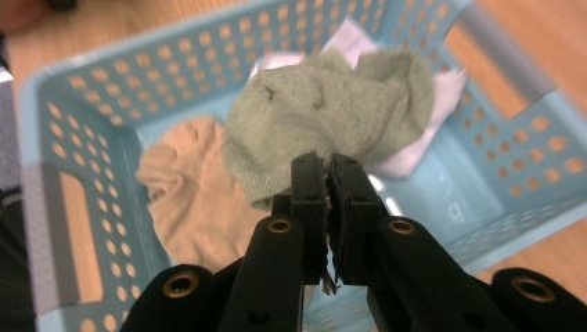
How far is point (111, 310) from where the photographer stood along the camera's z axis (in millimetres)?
166

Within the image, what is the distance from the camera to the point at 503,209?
0.228 m

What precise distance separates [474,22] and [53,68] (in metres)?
0.277

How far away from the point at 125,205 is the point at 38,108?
0.273ft

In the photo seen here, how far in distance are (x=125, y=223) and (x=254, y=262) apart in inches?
7.53

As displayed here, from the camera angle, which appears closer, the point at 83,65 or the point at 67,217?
the point at 67,217

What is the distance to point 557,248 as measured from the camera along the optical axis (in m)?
0.225

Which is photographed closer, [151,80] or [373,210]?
[373,210]

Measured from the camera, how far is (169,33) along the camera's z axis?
0.652 ft

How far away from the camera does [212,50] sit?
0.224 m

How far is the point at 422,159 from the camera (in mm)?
248

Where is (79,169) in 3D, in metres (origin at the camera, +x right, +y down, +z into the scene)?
(-0.137, 0.002, 0.192)

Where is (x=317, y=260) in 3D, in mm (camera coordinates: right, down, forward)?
(7, 26, 81)

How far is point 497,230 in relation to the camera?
0.193m

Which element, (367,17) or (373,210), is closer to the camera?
(373,210)

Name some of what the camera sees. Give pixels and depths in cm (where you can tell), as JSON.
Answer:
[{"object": "white cloth", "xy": [443, 97], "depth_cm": 21.7}, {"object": "green sock", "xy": [312, 118]}]

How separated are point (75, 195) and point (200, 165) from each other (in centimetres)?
8.0

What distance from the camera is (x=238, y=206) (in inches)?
8.73
